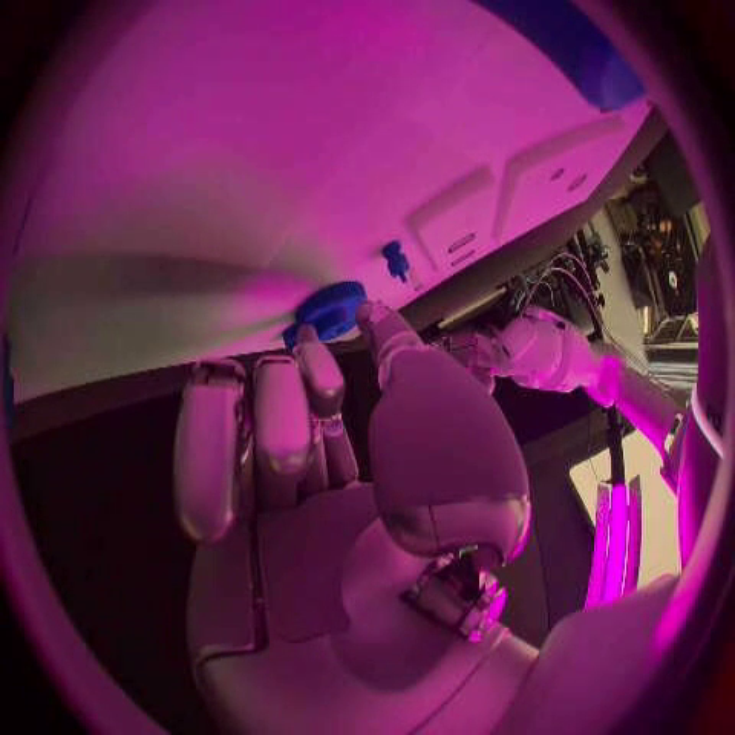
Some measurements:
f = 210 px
- How much distance separates the camera from the gear at x=329, y=311 (m)?
- 0.143 metres
- What's the range from the camera to point x=530, y=228 (m)?
- 0.171 metres
